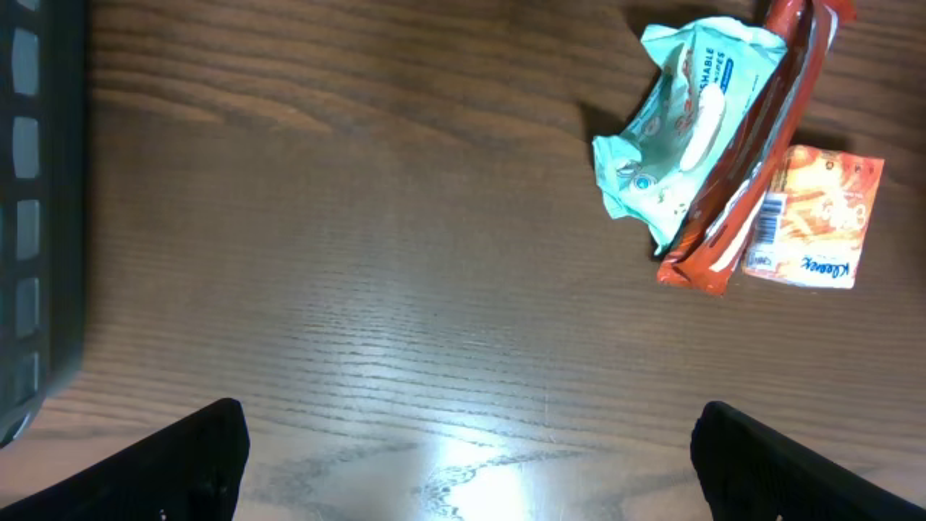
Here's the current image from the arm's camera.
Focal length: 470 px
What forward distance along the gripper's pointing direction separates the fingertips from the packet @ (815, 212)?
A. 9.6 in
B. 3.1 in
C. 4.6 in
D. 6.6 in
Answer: D
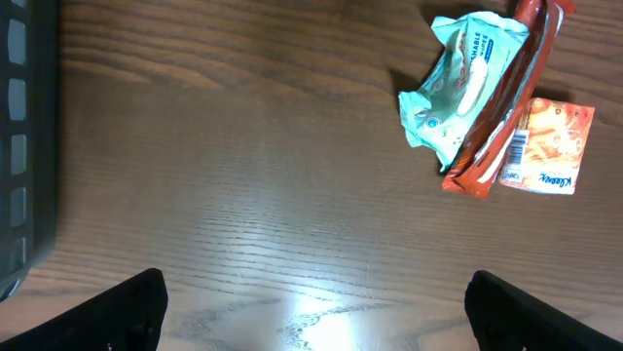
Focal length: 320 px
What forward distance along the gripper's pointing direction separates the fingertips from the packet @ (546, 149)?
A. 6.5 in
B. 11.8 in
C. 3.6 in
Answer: A
